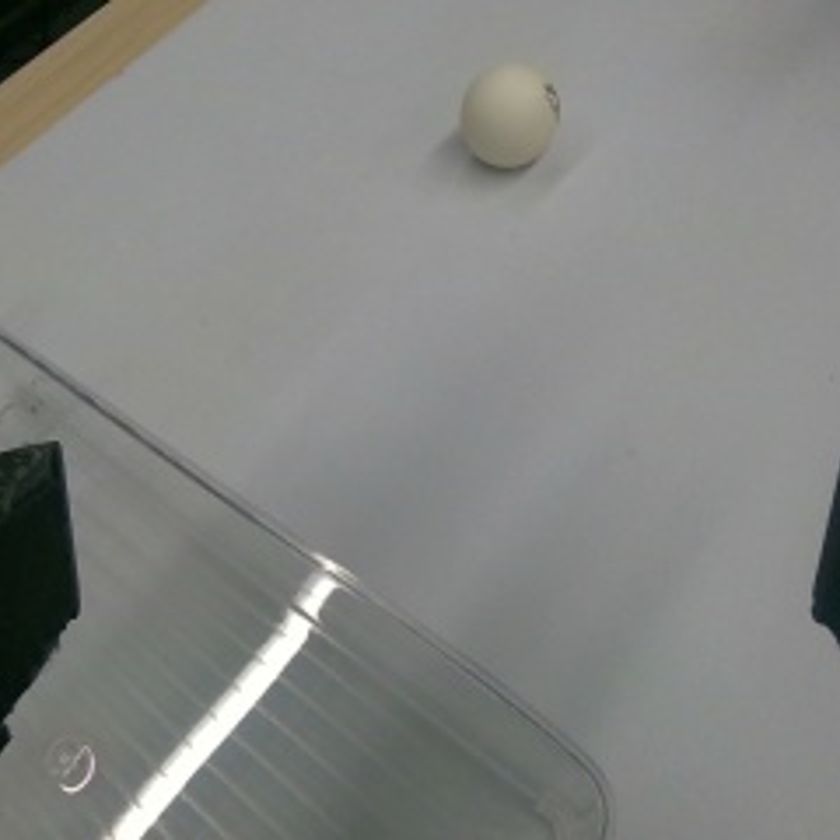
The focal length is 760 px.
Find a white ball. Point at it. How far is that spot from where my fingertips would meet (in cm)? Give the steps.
Where the fingertips would meet: at (442, 470), depth: about 11.4 cm
White ball: at (509, 110), depth: about 30.0 cm
Ahead = object depth - fingertip depth = 30.0 - 11.4 = 18.6 cm
Right of the fingertips: about 4.2 cm
Down from the fingertips: about -13.0 cm
Distance = sqrt(ahead^2 + right^2 + down^2) = sqrt(18.6^2 + 4.2^2 + (-13.0)^2) = 23.1 cm
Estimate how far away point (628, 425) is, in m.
0.261
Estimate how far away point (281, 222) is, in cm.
34.0
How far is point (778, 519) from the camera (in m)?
0.236
